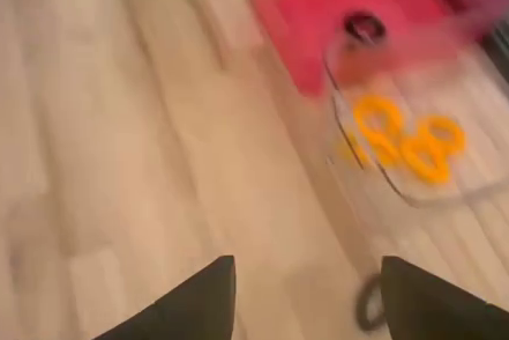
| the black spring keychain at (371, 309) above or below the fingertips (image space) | below |
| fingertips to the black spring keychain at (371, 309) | 0.26 m |
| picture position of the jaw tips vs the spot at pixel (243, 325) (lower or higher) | higher |
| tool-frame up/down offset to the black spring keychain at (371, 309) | 0.15 m down |
